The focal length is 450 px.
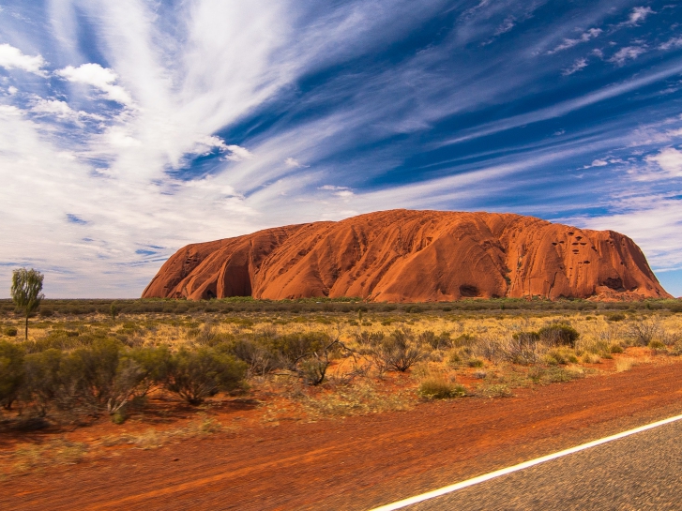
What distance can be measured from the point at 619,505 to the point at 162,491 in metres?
4.09

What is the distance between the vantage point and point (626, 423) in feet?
21.8

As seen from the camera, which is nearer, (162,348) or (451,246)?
(162,348)

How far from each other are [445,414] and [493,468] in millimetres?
2785

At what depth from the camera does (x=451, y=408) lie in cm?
815

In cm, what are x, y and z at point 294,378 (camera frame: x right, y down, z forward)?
(-110, 288, 1034)

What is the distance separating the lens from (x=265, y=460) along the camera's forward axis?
5223 millimetres

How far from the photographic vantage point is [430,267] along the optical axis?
252 feet

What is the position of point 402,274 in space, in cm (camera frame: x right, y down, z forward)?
(1045, 328, 7640)

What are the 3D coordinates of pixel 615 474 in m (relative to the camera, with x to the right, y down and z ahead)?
(2.72, 2.18, 4.56)

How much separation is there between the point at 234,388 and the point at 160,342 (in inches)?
435

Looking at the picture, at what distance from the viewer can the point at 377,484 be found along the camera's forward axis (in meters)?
4.46

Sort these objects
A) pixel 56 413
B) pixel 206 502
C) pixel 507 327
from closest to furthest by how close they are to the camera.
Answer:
pixel 206 502, pixel 56 413, pixel 507 327

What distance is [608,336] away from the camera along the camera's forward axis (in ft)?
60.8

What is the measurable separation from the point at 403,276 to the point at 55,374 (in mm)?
70656

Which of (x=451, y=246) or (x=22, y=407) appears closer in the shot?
(x=22, y=407)

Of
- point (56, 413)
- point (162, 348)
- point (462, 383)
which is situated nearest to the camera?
point (56, 413)

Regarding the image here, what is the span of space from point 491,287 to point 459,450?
75521 millimetres

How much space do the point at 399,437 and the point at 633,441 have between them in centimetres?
286

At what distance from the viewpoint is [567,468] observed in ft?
15.7

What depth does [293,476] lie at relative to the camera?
4.68m

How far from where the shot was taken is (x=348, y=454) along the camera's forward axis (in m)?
5.44
